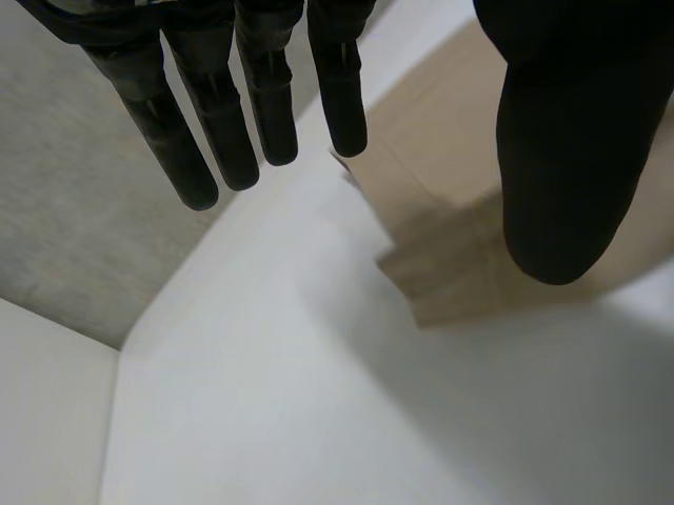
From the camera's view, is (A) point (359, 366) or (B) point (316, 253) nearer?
(A) point (359, 366)

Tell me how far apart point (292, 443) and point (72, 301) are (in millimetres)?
486

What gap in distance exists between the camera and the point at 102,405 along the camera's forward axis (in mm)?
481

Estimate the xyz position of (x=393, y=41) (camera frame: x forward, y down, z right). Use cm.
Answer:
(49.8, -26.0, 6.7)

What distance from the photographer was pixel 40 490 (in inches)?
13.72

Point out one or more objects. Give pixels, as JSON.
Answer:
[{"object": "hem", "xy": [463, 264]}]

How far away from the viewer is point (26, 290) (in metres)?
0.55

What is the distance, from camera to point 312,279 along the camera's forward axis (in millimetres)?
319

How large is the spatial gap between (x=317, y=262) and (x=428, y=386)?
0.514ft

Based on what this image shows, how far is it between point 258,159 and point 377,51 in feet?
0.74

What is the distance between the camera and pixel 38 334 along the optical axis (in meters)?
0.52

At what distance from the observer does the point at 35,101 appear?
0.49 metres

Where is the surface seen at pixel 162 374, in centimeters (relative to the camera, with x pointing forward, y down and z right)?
(42.9, 12.3, -18.3)

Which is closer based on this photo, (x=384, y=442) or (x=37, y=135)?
(x=384, y=442)

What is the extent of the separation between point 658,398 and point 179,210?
1.882 feet

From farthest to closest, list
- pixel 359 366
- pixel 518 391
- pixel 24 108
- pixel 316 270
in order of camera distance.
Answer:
1. pixel 24 108
2. pixel 316 270
3. pixel 359 366
4. pixel 518 391

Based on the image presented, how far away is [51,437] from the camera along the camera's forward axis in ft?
1.31

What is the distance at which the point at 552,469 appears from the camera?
142 mm
